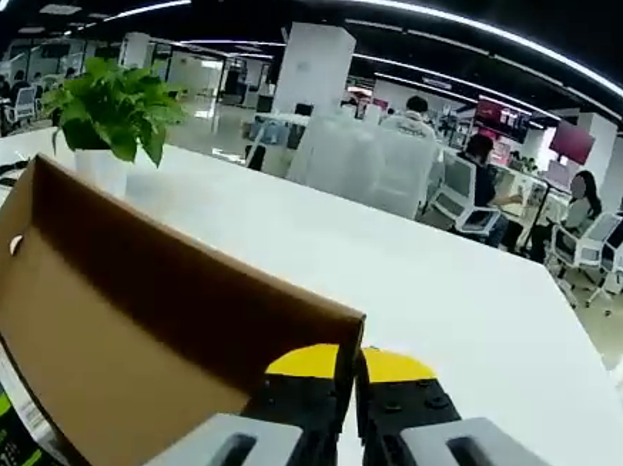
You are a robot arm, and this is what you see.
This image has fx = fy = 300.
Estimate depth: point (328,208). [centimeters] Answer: 82.9 centimeters from the camera.
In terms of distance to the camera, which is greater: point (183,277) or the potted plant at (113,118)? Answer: I'd go with the potted plant at (113,118).
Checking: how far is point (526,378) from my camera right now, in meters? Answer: It's about 0.331 meters away.
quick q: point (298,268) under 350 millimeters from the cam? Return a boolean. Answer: False
